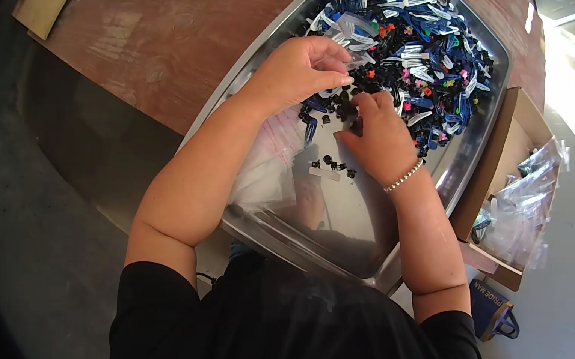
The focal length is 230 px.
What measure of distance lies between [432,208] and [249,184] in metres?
0.243

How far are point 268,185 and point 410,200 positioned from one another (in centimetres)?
18.9

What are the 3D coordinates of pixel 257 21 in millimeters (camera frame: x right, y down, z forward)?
(-58, -254, 310)

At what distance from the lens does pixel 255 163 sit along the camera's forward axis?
32.1cm

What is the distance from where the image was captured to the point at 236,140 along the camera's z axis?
23.6 cm

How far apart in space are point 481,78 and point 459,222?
283 millimetres

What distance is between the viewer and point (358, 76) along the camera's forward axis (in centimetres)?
30.5

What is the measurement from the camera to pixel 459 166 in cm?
32.3

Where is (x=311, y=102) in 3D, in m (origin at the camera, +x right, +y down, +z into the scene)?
(0.032, -0.109, 0.313)

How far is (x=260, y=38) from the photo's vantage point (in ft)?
0.877

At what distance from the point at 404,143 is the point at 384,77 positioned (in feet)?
0.412

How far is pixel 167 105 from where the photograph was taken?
32.4 cm

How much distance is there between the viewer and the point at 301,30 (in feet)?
0.983

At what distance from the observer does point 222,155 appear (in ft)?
0.770

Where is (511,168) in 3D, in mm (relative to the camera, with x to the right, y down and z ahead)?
(482, -15, 326)

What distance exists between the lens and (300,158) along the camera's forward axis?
717 millimetres
